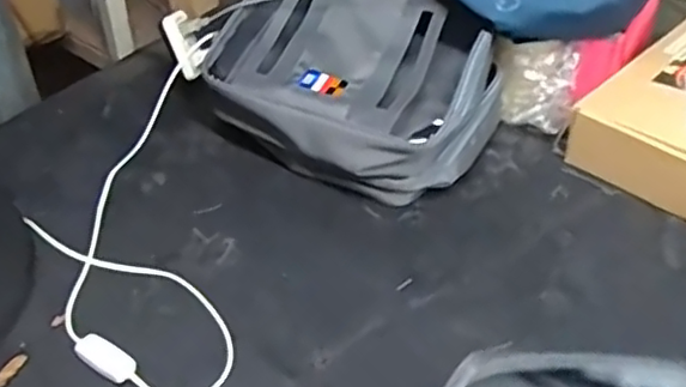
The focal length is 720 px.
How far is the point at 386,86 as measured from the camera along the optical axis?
2.492 ft

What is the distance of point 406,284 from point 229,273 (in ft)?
0.56

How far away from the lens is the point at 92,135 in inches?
32.32

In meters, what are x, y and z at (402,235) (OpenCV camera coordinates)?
(0.059, 0.042, 0.734)

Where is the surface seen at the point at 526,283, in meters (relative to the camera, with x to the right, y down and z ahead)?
(0.167, 0.083, 0.686)

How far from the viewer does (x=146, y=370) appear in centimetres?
59.1

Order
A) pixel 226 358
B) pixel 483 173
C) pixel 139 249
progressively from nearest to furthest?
pixel 226 358, pixel 139 249, pixel 483 173

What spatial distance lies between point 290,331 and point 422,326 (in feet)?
0.38

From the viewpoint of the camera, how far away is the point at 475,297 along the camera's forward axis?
26.45 inches

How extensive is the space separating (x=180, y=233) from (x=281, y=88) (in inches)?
7.34

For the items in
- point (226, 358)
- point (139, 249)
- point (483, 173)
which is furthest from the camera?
point (483, 173)

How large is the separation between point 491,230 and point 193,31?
40.9 centimetres

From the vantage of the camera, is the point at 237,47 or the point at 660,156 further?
the point at 237,47

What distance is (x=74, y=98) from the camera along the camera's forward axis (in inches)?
35.58

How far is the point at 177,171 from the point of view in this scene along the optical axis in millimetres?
816

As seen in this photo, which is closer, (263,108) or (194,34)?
(263,108)

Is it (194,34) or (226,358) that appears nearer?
(226,358)

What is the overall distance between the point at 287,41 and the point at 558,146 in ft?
1.06

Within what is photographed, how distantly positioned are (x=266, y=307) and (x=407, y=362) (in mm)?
137

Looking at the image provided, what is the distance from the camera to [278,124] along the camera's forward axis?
73.4 centimetres

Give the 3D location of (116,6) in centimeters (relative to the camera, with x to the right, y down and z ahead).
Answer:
(-46.4, -38.5, 142.5)

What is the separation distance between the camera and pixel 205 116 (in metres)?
0.87

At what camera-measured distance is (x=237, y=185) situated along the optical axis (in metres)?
0.80
